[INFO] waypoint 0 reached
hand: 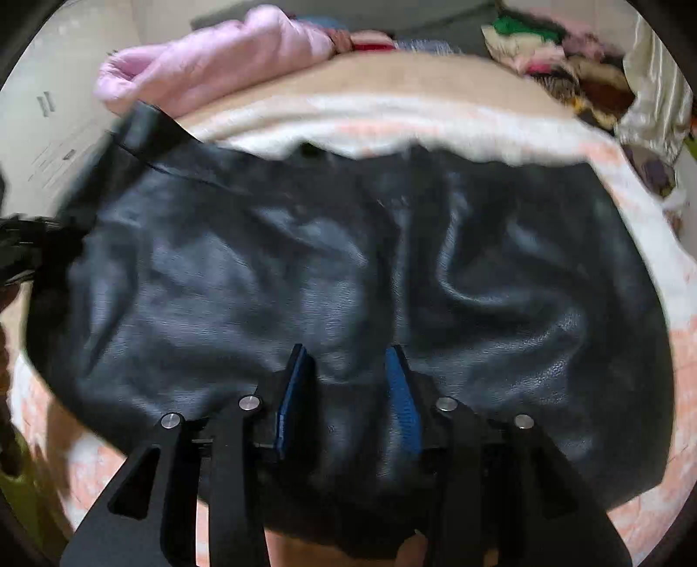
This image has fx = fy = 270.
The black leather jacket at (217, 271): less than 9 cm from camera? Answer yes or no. no
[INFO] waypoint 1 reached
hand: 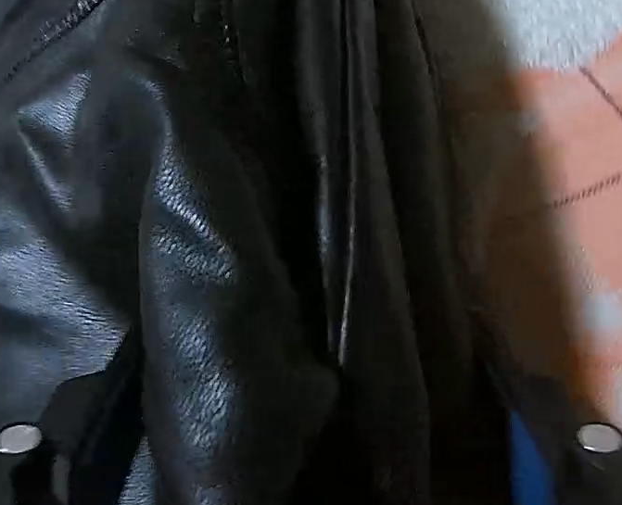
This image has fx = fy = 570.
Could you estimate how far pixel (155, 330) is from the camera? The camera is 9.3 cm from pixel (155, 330).
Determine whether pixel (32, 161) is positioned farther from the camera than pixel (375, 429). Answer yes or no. yes
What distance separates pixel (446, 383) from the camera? Roughly 10.4 cm.
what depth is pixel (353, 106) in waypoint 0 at 34.5 cm from the camera.
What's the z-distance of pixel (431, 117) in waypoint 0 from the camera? The depth is 31.7 cm.
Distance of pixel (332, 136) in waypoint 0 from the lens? About 29.9 cm from the camera.
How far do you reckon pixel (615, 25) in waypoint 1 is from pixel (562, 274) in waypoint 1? It's about 6.9 cm.
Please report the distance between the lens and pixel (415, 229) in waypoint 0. Estimated at 14.9 cm.
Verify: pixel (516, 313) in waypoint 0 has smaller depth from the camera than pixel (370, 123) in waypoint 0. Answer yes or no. yes
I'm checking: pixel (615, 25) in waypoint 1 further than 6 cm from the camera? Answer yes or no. yes
